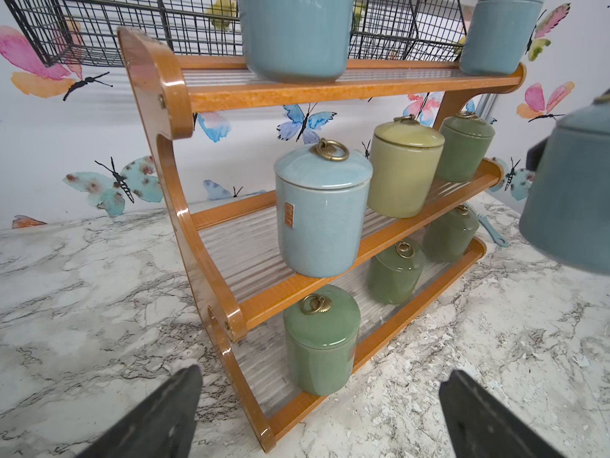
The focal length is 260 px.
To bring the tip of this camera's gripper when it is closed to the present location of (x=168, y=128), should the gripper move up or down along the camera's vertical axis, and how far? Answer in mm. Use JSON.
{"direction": "up", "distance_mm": 102}

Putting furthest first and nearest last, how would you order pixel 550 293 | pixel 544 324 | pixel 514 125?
1. pixel 514 125
2. pixel 550 293
3. pixel 544 324

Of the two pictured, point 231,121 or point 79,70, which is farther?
point 231,121

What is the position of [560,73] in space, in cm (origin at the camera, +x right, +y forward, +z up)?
(61.1, 58.3, 34.7)

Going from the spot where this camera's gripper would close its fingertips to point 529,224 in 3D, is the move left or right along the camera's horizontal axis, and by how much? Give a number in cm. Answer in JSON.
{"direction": "right", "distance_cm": 14.9}

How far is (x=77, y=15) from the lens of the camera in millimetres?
349

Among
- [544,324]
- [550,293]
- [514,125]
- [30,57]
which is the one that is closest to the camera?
[30,57]

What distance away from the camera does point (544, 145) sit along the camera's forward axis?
165 millimetres

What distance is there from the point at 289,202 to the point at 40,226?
525 millimetres

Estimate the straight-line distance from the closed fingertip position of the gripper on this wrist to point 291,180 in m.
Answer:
0.122

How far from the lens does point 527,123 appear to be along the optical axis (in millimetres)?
663

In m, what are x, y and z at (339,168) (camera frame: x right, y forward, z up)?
(0.025, 0.185, 0.041)

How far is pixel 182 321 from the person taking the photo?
14.14 inches

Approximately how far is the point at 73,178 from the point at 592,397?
842mm

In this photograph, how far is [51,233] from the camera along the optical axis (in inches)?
18.08

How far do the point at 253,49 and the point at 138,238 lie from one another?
41.3 centimetres

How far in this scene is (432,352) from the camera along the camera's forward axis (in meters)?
0.353

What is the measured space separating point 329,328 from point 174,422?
17.8 cm

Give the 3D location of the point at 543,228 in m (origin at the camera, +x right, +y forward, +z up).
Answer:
(0.153, 0.156, 0.000)

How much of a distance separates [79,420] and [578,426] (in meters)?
0.569

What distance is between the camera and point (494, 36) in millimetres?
321

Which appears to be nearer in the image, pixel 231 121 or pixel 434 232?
pixel 434 232

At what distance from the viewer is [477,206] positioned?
0.662 metres

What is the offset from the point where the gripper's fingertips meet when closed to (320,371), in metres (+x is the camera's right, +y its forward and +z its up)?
(0.010, 0.154, -0.079)

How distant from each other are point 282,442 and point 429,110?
0.757 meters

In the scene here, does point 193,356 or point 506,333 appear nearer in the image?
point 193,356

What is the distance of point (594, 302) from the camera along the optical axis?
444 millimetres
